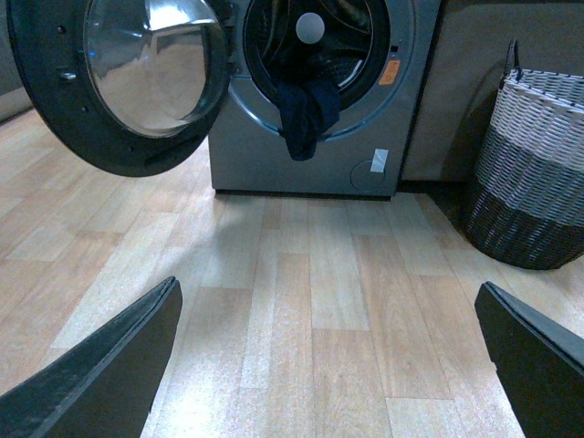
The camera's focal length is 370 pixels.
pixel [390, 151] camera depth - 1095 millimetres
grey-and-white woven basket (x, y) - [535, 173]
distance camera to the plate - no plate in view
